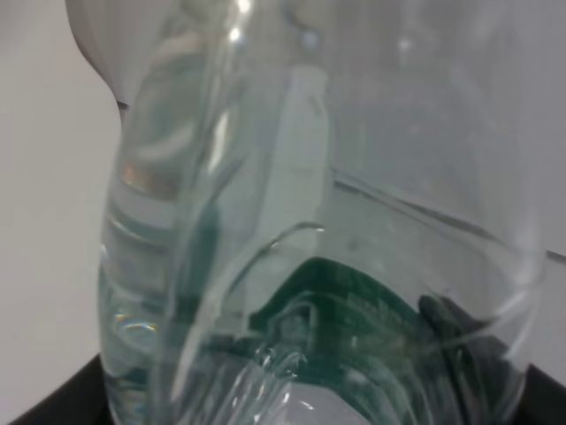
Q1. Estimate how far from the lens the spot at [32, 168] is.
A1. The spot at [32, 168] sits about 23.1 cm away.

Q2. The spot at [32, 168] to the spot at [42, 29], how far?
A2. approx 5.8 cm

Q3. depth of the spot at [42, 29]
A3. The spot at [42, 29] sits about 21.2 cm away.

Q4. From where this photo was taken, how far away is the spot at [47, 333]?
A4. I'd say 28.2 cm.

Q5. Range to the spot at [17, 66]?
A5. It's about 20.6 cm away.

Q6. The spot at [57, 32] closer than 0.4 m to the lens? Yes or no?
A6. yes

